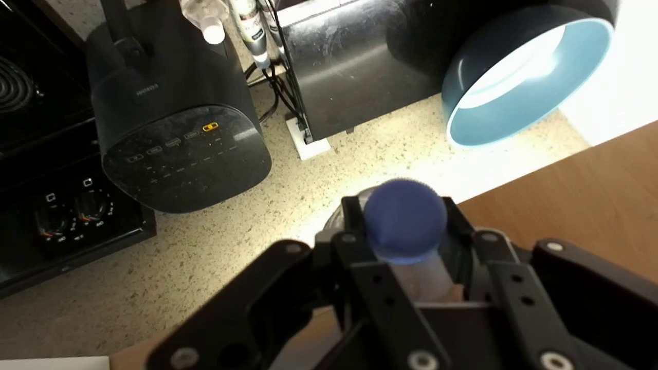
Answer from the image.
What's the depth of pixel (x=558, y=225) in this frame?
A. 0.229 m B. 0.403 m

B

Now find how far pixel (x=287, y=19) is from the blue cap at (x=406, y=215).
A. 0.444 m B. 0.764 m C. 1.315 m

A

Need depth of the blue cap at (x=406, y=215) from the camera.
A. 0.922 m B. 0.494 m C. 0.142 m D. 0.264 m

C

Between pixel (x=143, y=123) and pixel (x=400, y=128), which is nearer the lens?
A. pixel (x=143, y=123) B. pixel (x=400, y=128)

A

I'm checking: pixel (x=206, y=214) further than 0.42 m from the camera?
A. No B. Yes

B

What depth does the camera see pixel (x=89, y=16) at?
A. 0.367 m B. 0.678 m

B

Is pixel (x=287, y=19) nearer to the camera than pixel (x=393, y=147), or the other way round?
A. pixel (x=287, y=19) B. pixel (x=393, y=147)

A

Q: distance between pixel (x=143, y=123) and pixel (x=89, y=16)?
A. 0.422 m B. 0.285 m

B

